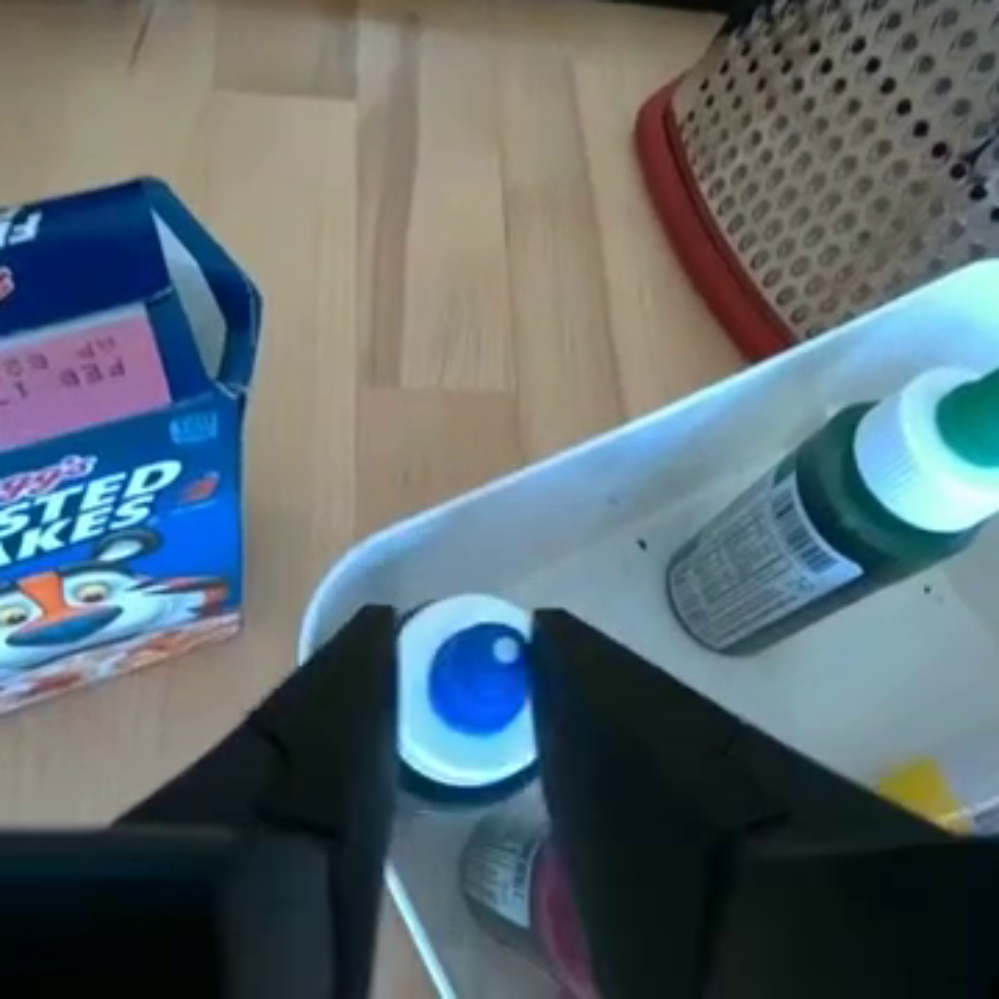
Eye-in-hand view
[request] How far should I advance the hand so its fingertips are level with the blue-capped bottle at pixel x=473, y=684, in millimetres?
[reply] 8
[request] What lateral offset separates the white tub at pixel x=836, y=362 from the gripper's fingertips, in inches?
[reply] 3.4 right
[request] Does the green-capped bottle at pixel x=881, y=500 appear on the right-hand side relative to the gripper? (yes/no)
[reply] yes
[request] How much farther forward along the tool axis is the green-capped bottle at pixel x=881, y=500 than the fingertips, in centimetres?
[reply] 6.1
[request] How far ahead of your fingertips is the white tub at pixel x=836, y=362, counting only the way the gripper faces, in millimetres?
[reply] 96
